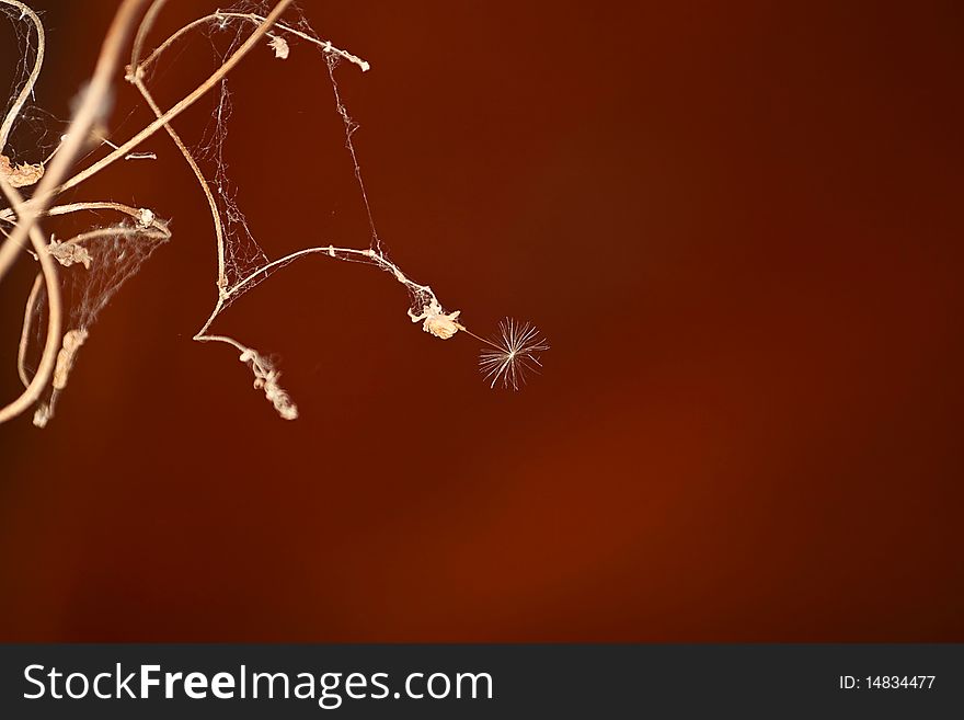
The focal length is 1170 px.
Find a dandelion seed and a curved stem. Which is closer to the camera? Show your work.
Dandelion seed: pixel (512, 354), depth ≈ 22.5 cm
Curved stem: pixel (254, 21), depth ≈ 19.8 cm
Comparison: 19.8 < 22.5
Answer: curved stem
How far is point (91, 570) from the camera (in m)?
0.240
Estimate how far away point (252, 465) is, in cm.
23.4
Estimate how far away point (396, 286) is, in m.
0.223
